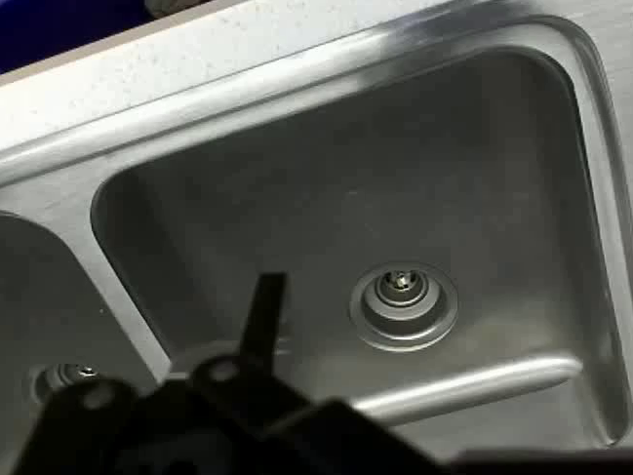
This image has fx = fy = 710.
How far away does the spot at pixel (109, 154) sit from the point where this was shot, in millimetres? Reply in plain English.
It's 498 mm away.

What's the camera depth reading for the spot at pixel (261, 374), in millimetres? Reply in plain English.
It's about 113 mm away.

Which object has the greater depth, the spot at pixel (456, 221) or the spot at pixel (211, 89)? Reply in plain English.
The spot at pixel (456, 221) is further away.

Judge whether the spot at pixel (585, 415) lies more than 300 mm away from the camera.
yes

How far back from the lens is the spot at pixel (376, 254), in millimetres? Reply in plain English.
It's 694 mm away.

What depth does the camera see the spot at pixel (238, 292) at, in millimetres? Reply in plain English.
It's 718 mm away.

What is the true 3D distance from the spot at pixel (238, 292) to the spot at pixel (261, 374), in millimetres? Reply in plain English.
Approximately 610 mm.

